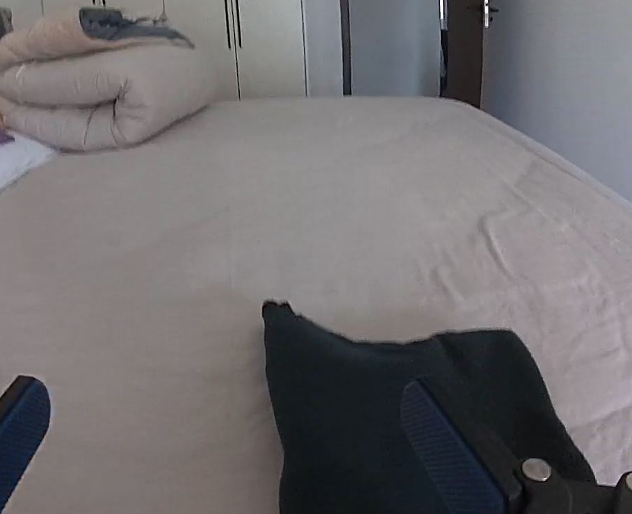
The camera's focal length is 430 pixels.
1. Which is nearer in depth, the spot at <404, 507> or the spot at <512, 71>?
The spot at <404, 507>.
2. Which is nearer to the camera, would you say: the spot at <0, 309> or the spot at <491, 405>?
The spot at <491, 405>.
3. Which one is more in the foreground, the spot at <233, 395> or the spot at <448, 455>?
The spot at <448, 455>.
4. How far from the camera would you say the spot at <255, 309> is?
430 mm.
